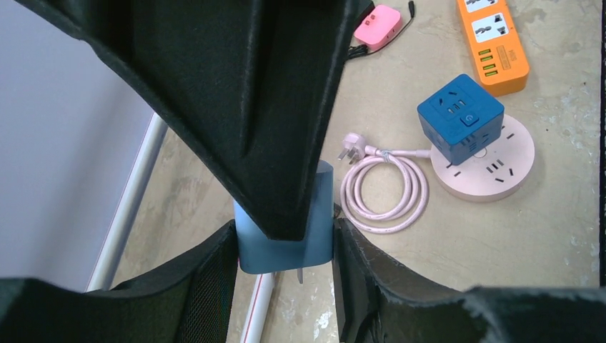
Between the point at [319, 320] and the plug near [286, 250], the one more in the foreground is the plug near [286, 250].
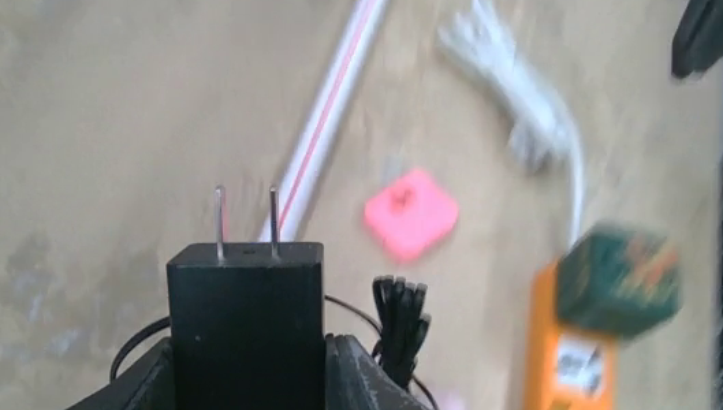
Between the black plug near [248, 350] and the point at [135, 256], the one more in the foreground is the black plug near [248, 350].
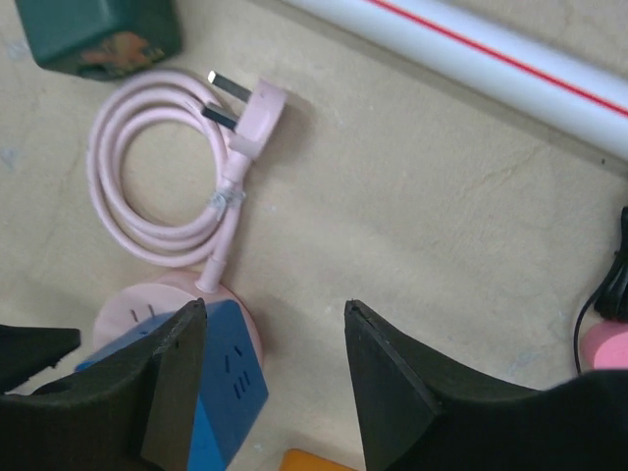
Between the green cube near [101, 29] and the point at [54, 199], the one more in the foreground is the green cube near [101, 29].
